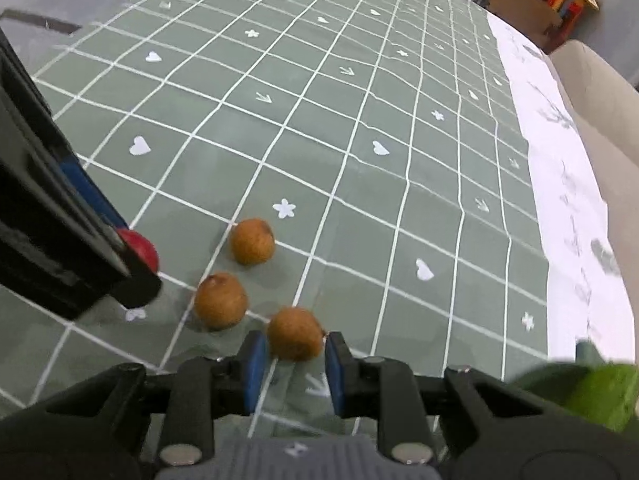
From this vantage point, how far off is the dark green bowl (metres)?
0.14
